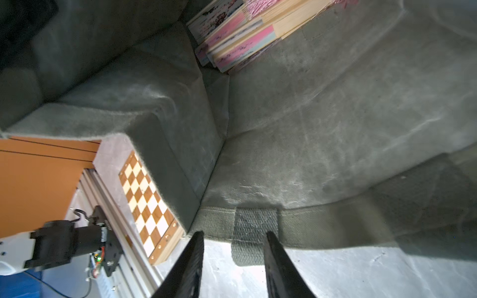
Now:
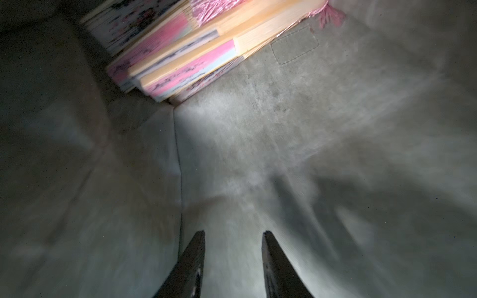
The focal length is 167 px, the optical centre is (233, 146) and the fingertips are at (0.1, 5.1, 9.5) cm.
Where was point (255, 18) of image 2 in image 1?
[289, 8]
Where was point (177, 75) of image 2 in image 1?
[235, 52]
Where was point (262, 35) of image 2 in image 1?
[295, 21]
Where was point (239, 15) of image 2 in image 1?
[277, 8]
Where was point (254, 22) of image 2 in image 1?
[287, 11]
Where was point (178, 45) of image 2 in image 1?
[236, 31]
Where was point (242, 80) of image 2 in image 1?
[277, 53]
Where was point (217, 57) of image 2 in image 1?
[261, 39]
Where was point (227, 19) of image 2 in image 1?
[269, 11]
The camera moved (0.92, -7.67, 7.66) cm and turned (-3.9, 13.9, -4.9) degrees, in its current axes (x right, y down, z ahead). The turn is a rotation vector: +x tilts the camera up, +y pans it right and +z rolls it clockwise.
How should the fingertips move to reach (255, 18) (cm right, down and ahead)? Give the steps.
Same point in image 1: (289, 8)
Lens distortion: small, but non-square pixels can throw off triangulation
Depth ~ 17.2 cm
Right of the camera ~ 2.3 cm
Down from the camera ~ -12.3 cm
From the fingertips = (right, down, depth) - fingertips = (2.3, -12.3, 17.2) - (0.1, 5.1, 9.5) = (2.2, -17.4, 7.7) cm
Is that point where the fingertips would close? no
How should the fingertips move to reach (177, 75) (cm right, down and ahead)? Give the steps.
Same point in image 1: (235, 52)
Lens distortion: small, but non-square pixels can throw off triangulation
Depth ~ 18.6 cm
Right of the camera ~ -6.2 cm
Down from the camera ~ -7.3 cm
From the fingertips = (right, down, depth) - fingertips = (-6.2, -7.3, 18.6) - (0.1, 5.1, 9.5) = (-6.3, -12.4, 9.1) cm
Is that point where the fingertips would close? no
